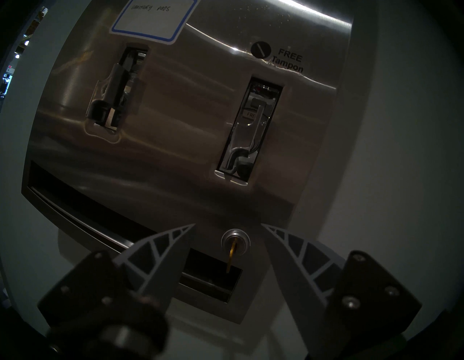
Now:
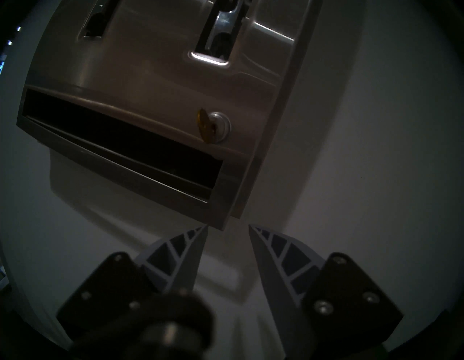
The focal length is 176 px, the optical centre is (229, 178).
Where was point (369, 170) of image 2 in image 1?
[380, 247]
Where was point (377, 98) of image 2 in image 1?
[391, 174]
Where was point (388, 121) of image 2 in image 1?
[400, 196]
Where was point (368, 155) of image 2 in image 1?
[380, 233]
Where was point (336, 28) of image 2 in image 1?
[352, 101]
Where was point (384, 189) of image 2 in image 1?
[393, 263]
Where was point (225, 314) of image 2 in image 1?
out of view
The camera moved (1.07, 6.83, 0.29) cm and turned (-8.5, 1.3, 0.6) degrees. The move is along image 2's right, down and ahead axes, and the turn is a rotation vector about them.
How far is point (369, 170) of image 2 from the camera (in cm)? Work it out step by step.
Same point in image 1: (380, 247)
Lens distortion: too large to triangulate
Depth by eye ≈ 20.8 cm
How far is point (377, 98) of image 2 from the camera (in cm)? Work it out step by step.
Same point in image 1: (391, 174)
Lens distortion: too large to triangulate
Depth by eye ≈ 19.6 cm
